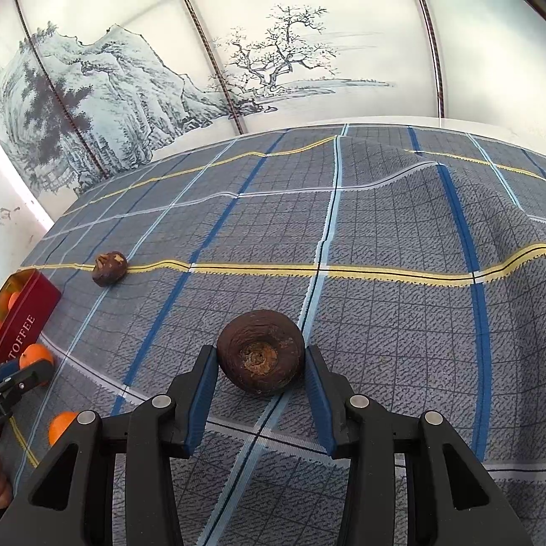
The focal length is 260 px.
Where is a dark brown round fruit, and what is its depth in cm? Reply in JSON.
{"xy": [261, 347], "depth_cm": 11.1}
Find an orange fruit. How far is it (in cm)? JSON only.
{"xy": [58, 425], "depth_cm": 10.5}
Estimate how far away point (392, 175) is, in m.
0.20
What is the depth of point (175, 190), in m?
0.34
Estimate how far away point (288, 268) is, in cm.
17.7
